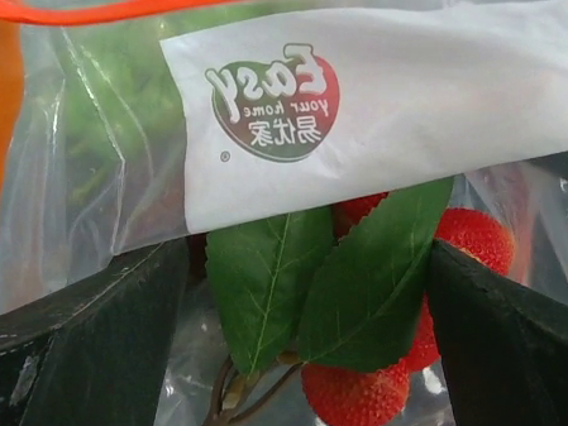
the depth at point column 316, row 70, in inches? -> Depth: 5.0 inches.
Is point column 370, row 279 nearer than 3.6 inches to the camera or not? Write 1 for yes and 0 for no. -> 0
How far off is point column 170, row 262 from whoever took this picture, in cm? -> It's 13.5 centimeters away.
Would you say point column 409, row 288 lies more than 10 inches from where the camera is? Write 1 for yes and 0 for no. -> 0
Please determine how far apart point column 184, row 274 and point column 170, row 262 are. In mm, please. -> Roughly 16 millimeters.
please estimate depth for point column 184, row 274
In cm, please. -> Estimated at 15.0 centimeters.
